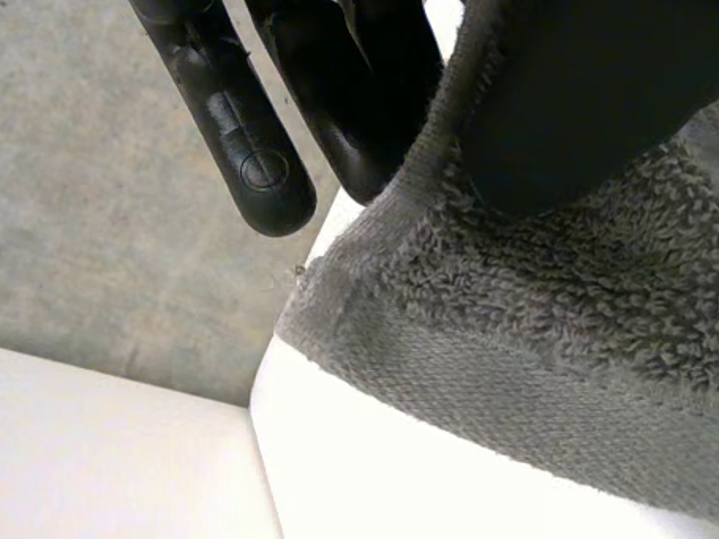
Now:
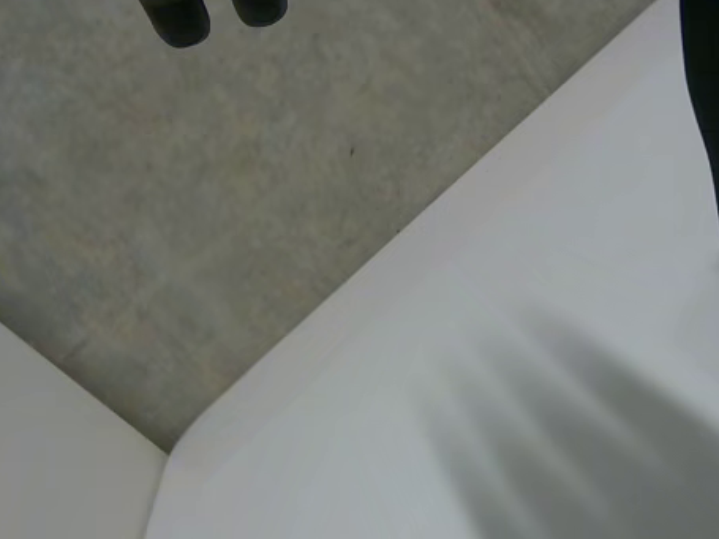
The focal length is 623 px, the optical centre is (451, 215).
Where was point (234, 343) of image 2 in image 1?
[259, 300]
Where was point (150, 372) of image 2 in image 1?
[201, 351]
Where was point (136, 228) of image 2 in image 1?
[133, 240]
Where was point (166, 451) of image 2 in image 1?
[244, 406]
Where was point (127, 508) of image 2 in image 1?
[239, 453]
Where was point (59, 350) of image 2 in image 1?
[118, 364]
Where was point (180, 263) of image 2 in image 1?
[184, 253]
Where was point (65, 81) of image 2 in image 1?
[9, 139]
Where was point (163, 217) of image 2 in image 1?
[151, 221]
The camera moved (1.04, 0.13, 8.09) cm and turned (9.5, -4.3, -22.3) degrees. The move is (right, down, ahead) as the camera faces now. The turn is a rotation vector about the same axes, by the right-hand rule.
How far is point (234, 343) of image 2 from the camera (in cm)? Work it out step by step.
Same point in image 1: (259, 300)
Lens distortion: small
With the camera's turn undone = (259, 300) rotated by (-9.5, 4.3, 22.3) degrees = (266, 331)
Disparity in x = 266 − 234 = 32 px
Pixels from centre = 266 − 451 = -185 px
Depth = (focal length × move right − pixels from centre × move ahead) ÷ disparity = (623 × 1.04 − (-185) × 8.09) ÷ 32 = (647.92 − (-1496.65)) ÷ 32 = 2144.57 ÷ 32 = 67.0 cm
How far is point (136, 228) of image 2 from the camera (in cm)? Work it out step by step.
Same point in image 1: (133, 240)
Lens distortion: small
With the camera's turn undone = (133, 240) rotated by (-9.5, 4.3, 22.3) degrees = (182, 228)
Disparity in x = 182 − 136 = 46 px
Pixels from centre = 182 − 451 = -269 px
Depth = (focal length × move right − pixels from centre × move ahead) ÷ disparity = (623 × 1.04 − (-269) × 8.09) ÷ 46 = (647.92 − (-2176.21)) ÷ 46 = 2824.13 ÷ 46 = 61.4 cm
